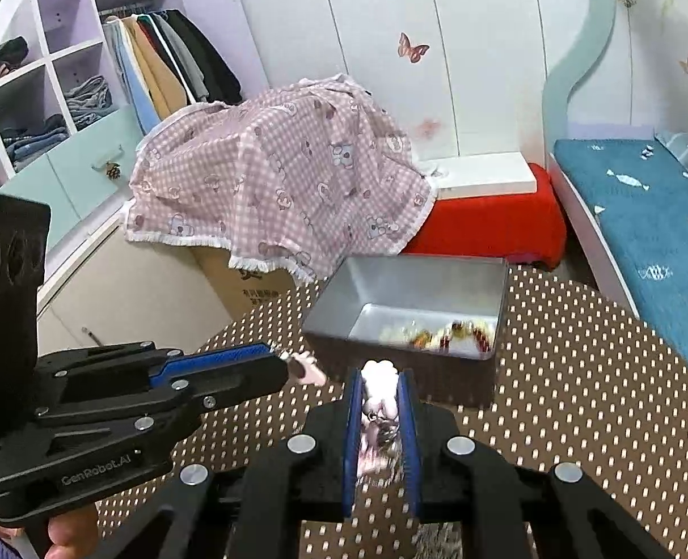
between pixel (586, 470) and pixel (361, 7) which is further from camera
pixel (361, 7)
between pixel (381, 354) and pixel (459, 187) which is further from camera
pixel (459, 187)
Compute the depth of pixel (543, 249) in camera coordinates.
roughly 116.5 centimetres
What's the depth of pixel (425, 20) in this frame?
roughly 103.6 centimetres
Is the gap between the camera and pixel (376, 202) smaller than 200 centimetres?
yes
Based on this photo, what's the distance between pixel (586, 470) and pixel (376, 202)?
roughly 109.5 centimetres
